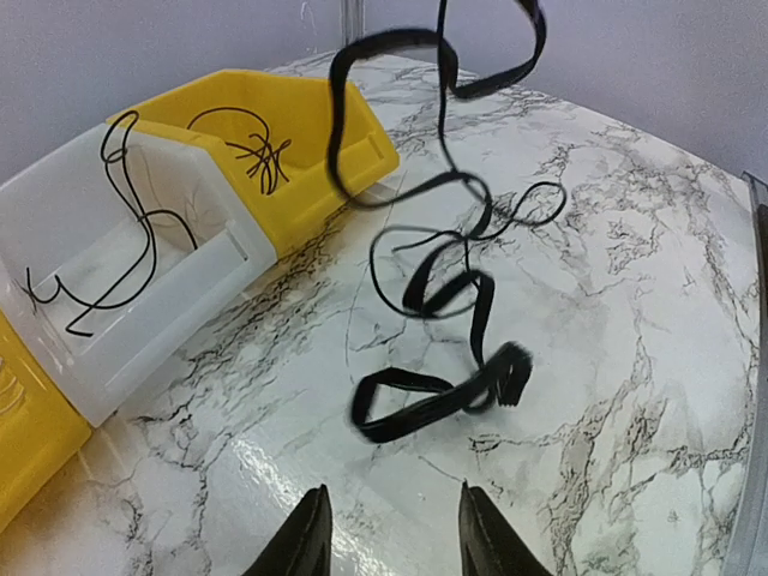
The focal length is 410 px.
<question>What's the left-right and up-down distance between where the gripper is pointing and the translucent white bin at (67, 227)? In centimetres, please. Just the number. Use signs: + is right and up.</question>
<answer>(-23.2, +3.9)</answer>
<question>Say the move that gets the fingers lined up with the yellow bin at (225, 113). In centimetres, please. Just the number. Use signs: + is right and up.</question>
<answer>(-14.6, +10.3)</answer>
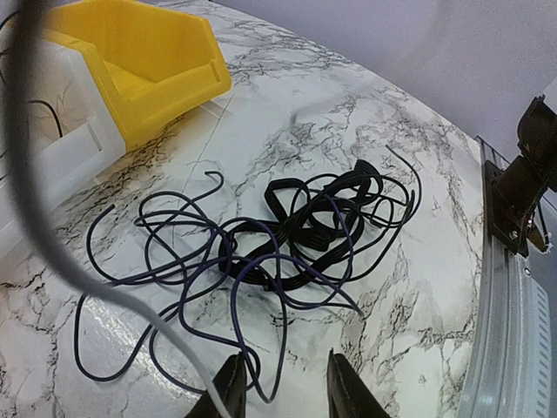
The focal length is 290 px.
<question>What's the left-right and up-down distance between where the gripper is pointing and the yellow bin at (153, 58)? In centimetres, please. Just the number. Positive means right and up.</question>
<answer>(-12.6, +12.5)</answer>
